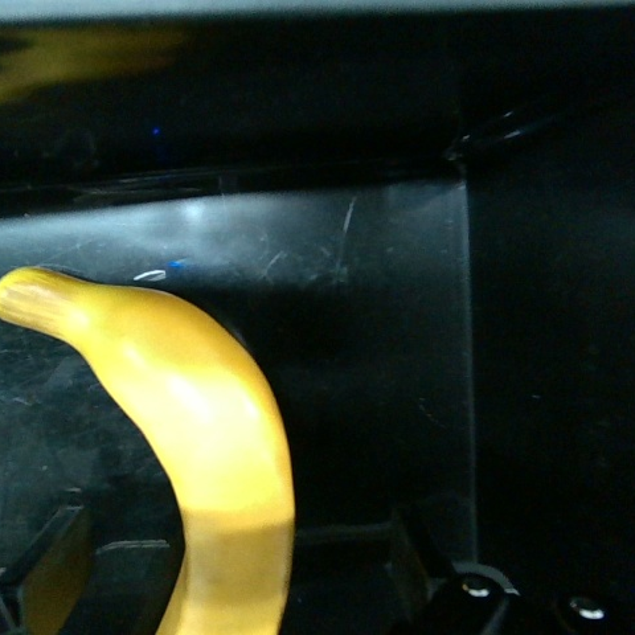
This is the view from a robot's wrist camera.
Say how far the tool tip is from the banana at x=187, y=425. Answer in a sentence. Distance is 47 millimetres.
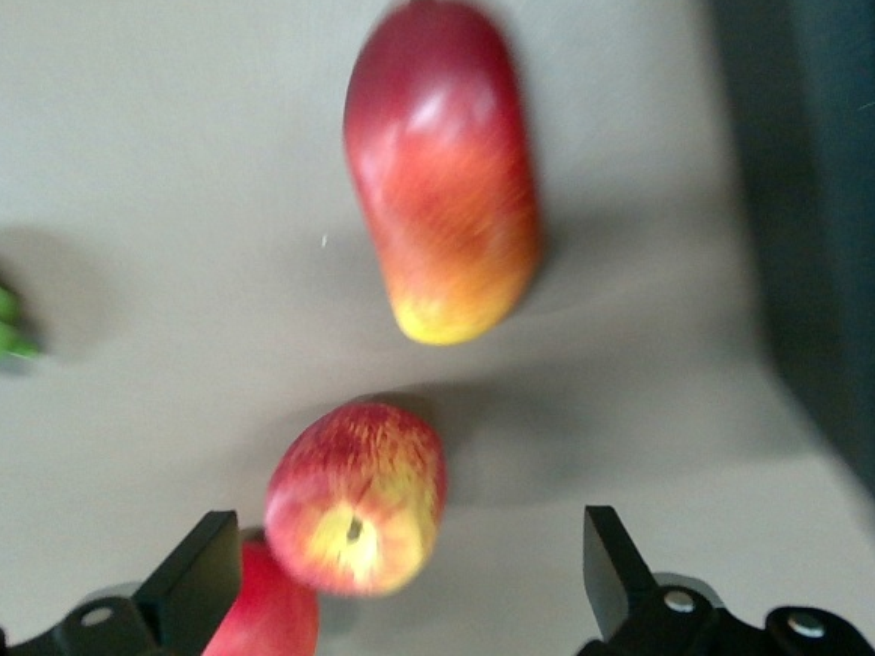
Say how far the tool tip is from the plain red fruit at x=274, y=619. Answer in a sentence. Distance is 138 millimetres.
